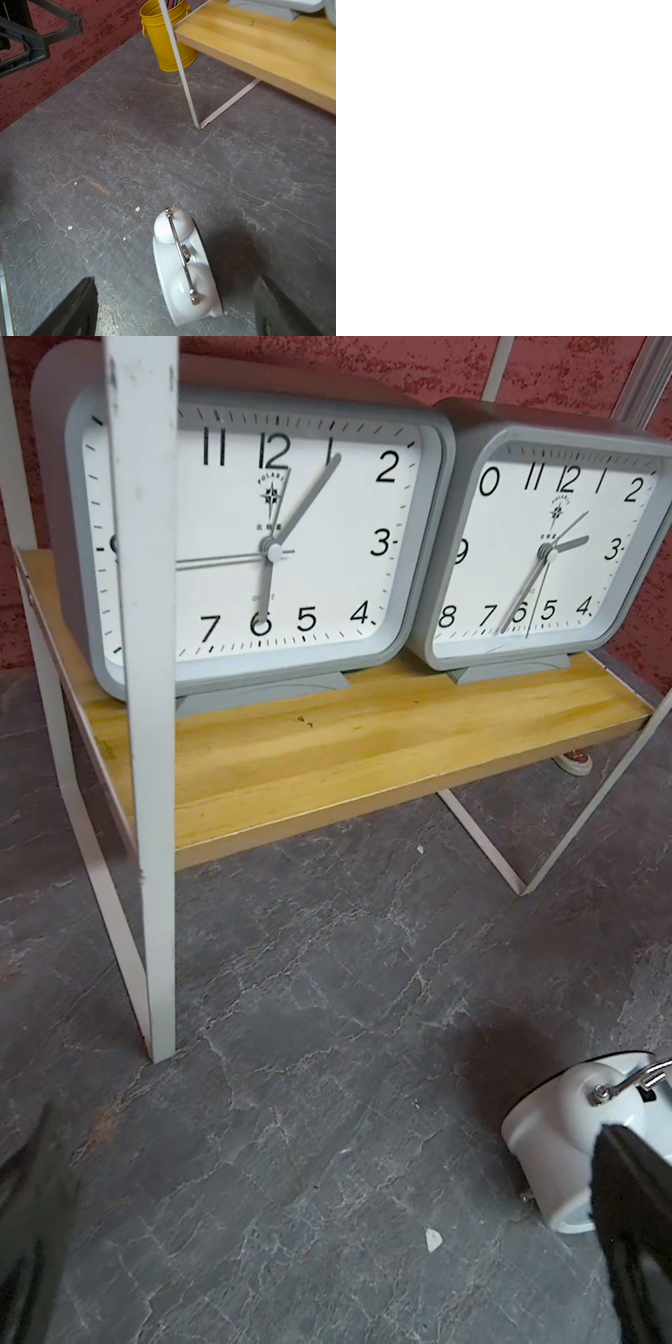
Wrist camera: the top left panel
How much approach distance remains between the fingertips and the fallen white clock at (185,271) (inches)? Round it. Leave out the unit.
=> 2
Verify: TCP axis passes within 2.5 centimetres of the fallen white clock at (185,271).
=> no
